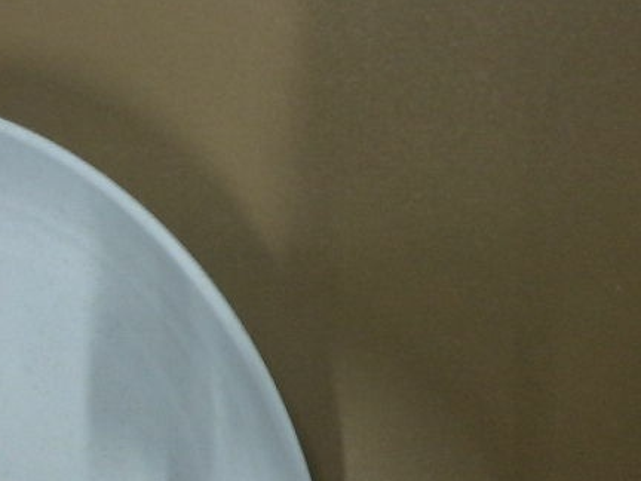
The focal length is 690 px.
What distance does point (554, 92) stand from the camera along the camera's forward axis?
0.157 m

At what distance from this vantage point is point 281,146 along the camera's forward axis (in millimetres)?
167

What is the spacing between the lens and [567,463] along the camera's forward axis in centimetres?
16.0

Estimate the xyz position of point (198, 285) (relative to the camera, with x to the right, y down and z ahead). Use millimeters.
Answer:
(-25, 9, 139)

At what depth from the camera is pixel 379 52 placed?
0.163 metres

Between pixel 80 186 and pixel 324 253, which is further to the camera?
pixel 324 253

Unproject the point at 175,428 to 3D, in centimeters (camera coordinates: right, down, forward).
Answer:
(-3.4, 4.4, 16.1)

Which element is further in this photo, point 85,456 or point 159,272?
point 85,456

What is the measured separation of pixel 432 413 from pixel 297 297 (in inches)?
1.62

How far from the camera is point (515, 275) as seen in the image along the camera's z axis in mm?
160

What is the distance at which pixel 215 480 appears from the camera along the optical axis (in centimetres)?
15.9

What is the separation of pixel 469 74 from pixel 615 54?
0.105ft

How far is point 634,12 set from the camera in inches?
6.08

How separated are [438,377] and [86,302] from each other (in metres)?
0.085

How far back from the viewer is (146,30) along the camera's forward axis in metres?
0.171

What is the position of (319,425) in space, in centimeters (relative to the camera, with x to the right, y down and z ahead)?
(0.0, 4.4, 16.8)

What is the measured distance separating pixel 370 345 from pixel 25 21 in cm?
12.3

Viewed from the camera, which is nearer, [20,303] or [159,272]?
[159,272]

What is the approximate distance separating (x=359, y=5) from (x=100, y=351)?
10.4 cm

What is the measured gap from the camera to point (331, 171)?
165 mm

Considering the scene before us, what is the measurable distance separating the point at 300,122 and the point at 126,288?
0.187ft
